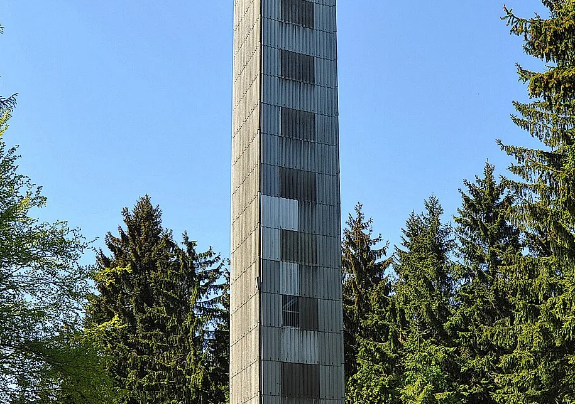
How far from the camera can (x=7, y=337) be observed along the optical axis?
70.5ft

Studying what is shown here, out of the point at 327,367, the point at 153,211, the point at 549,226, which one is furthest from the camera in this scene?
the point at 153,211

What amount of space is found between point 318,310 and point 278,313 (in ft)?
5.03

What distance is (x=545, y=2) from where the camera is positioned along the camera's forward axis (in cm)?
2400

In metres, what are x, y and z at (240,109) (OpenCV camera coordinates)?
(-1.75, -3.57, 33.92)

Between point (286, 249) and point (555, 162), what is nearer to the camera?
point (555, 162)

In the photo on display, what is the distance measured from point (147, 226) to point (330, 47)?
20845 mm

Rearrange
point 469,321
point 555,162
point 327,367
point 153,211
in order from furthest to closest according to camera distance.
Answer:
point 153,211
point 469,321
point 327,367
point 555,162

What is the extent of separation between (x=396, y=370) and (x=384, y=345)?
1475 millimetres

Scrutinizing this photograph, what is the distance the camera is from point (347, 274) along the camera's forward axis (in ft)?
170

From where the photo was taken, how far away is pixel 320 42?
33.2 meters

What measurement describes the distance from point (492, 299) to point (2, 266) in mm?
22764

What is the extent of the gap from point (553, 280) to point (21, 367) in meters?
14.0

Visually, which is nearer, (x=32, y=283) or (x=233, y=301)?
(x=32, y=283)

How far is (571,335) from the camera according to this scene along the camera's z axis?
908 inches

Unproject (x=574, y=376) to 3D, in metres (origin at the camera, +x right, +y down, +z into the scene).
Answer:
(8.13, 4.96, 24.48)

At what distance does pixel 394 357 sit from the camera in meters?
41.4

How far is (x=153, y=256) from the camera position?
49113mm

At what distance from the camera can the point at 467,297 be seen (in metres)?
38.8

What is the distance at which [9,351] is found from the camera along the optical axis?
21710 millimetres

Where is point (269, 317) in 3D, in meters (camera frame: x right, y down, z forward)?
(-0.56, 3.92, 29.89)

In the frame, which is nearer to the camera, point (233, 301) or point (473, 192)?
point (233, 301)

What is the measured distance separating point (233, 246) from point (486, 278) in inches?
485
